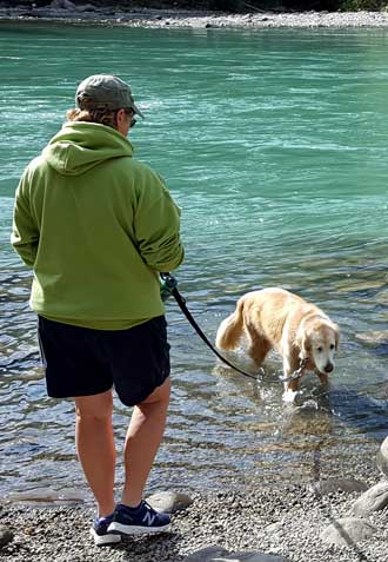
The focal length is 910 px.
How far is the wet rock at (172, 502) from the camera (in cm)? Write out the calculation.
Endpoints: (147, 501), (192, 501)
Real span ≈ 23.2 cm
Span in the image = 192 − 147 = 45 px
Distance from the camera = focal length × real span / span in the image = 910 × 23.2 / 45 = 469.2 cm
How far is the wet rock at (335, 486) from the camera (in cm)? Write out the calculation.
Endpoints: (311, 486), (367, 485)
Real span ≈ 29.6 cm
Span in the image = √((367 − 311)² + (486 − 485)²) = 56 px
Distance from the camera = focal length × real span / span in the image = 910 × 29.6 / 56 = 481.0 cm
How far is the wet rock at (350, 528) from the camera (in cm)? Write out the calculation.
Endpoints: (320, 538), (373, 526)
Real span ≈ 23.7 cm
Span in the image = √((373 − 320)² + (538 − 526)²) = 54 px
Distance from the camera = focal length × real span / span in the image = 910 × 23.7 / 54 = 399.4 cm
